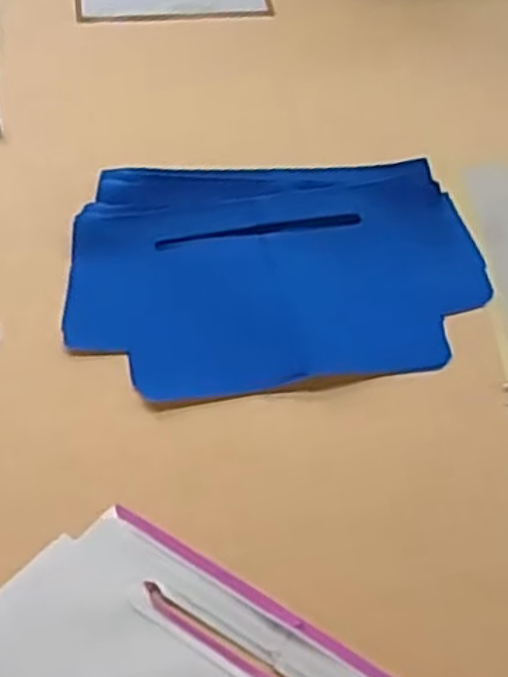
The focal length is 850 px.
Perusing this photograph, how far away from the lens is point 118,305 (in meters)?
0.588

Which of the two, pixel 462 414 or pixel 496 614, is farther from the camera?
pixel 462 414

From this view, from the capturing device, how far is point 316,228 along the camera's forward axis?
2.109 ft

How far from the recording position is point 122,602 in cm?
46.4

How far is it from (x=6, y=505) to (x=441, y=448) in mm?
264

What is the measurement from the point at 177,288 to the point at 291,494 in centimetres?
17.2

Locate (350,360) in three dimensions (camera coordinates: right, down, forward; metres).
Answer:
(0.065, 0.014, 0.582)

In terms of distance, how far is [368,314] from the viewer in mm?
602

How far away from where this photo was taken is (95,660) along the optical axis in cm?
44.5

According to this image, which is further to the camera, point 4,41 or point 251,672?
point 4,41

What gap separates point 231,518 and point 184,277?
7.28 inches

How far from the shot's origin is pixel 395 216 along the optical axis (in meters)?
0.646

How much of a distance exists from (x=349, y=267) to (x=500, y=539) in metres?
0.222

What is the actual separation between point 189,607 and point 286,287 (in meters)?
0.241

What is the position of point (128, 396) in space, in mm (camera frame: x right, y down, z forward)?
(-82, 37, 548)

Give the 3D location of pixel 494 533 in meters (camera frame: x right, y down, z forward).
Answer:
(0.139, 0.113, 0.502)

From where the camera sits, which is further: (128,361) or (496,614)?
(128,361)

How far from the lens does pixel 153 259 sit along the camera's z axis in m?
0.614

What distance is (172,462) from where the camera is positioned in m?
0.519

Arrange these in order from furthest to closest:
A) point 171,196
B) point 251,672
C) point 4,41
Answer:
point 4,41 > point 171,196 > point 251,672

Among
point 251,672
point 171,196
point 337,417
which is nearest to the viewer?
point 251,672

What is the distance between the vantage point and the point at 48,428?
1.736 feet

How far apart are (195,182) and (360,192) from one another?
12.7cm
